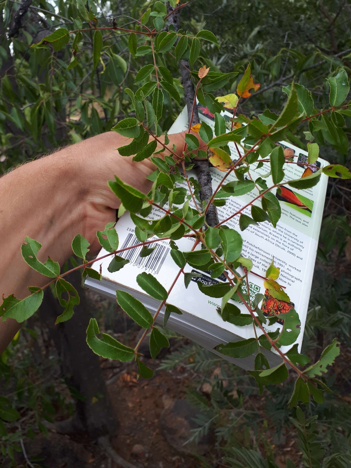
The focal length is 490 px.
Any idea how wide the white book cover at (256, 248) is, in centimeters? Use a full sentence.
For the white book cover at (256, 248), the width is 16.2 centimeters.
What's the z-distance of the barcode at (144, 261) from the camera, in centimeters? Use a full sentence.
From the viewpoint of this photo, the barcode at (144, 261) is 33.3 centimeters away.
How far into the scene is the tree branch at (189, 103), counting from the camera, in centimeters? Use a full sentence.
The tree branch at (189, 103) sits 36.8 centimeters from the camera.
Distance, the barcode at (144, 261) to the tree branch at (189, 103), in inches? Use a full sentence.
The distance of the barcode at (144, 261) from the tree branch at (189, 103) is about 4.9 inches.
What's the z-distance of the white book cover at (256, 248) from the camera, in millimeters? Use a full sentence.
The white book cover at (256, 248) is at a depth of 341 millimeters.
